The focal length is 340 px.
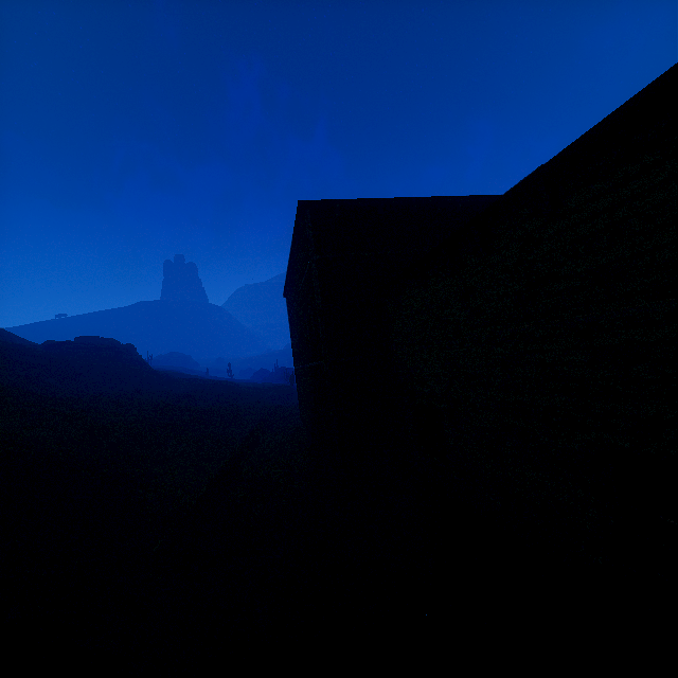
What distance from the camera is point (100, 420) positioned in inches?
841

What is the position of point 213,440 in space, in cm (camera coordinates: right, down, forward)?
(-918, 740, 2478)

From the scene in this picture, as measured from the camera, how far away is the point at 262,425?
2939 centimetres

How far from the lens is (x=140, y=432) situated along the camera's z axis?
21.5 metres

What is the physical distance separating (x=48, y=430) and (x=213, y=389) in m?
32.0

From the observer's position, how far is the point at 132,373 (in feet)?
155

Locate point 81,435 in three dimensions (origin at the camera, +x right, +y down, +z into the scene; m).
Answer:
(-13.15, 4.94, 17.28)

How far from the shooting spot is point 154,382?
47.6m

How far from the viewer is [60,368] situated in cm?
3800

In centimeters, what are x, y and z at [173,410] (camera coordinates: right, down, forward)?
(-1461, 630, 2988)

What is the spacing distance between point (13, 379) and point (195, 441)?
68.6ft

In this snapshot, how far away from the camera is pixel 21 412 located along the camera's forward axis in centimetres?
1869

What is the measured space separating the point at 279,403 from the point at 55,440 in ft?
113

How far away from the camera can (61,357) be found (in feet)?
141

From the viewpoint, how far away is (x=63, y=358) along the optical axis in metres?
42.2
